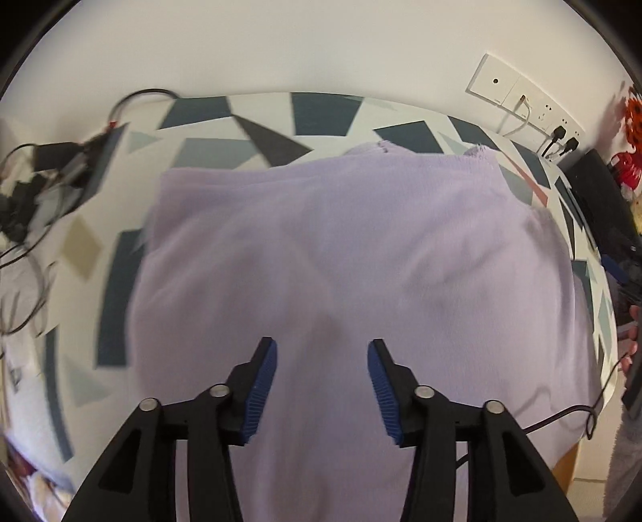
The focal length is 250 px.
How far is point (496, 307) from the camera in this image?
7.19 inches

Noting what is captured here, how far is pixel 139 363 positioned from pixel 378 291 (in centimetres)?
19.3

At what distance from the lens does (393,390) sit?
0.262 ft

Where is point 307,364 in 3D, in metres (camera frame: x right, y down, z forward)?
(-0.008, 0.058, 0.158)

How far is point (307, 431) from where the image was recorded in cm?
14.3

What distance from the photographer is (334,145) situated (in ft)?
0.837

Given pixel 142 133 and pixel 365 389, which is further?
pixel 142 133

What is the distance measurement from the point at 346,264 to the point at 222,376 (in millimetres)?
122

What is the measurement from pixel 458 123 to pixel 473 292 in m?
0.334

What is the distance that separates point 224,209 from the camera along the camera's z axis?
19.1 centimetres

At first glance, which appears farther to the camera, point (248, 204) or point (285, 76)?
point (285, 76)

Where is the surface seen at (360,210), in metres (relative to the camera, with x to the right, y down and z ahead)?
(0.035, -0.056, 0.201)

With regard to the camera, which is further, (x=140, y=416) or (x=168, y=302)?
(x=168, y=302)

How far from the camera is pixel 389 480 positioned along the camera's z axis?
0.127m

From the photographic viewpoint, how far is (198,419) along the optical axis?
0.060 metres

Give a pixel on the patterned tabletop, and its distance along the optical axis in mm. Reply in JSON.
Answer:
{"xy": [328, 117], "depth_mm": 277}

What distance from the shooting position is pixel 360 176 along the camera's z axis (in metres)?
0.213

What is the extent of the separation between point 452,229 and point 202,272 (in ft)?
0.708
